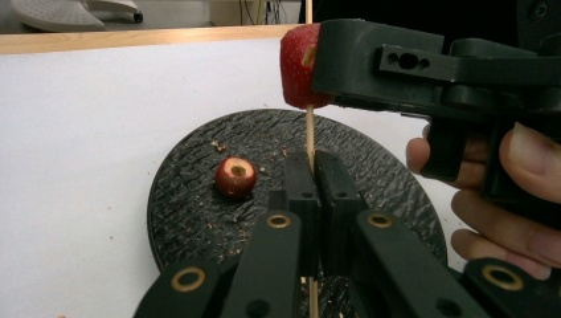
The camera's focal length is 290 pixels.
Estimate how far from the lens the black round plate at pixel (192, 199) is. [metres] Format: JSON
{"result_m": 0.195}
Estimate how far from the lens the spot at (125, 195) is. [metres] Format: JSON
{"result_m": 0.204}
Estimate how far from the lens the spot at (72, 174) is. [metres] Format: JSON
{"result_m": 0.209}
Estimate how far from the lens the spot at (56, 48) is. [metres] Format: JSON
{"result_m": 0.347}
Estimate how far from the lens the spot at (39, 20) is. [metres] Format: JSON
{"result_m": 1.308}
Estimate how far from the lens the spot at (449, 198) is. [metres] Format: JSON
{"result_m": 0.270}
